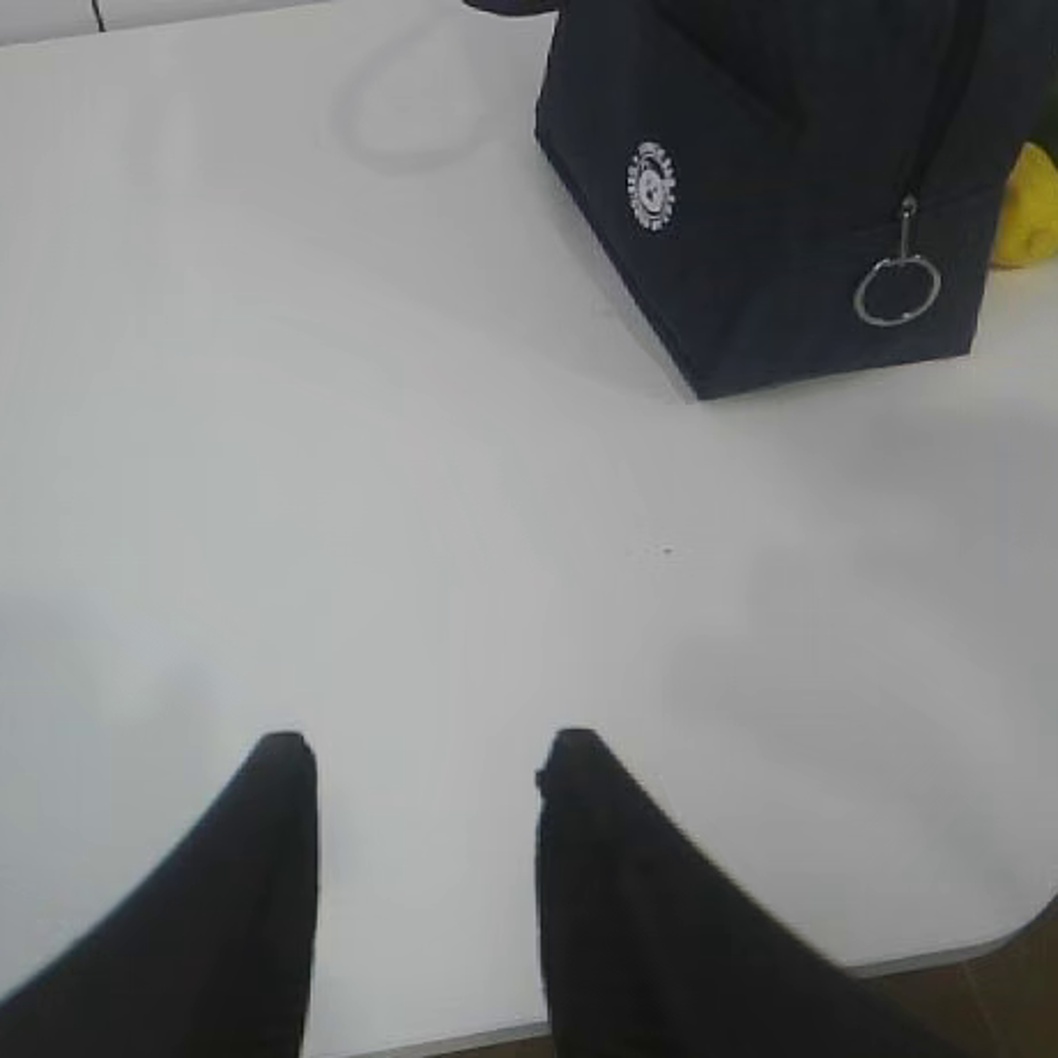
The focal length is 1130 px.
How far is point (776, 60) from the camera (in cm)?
34.4
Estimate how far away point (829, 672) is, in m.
0.34
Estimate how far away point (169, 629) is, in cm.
36.5
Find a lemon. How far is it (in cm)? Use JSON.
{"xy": [1036, 224], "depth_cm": 42.9}
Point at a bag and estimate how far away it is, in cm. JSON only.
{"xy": [785, 166], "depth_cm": 35.1}
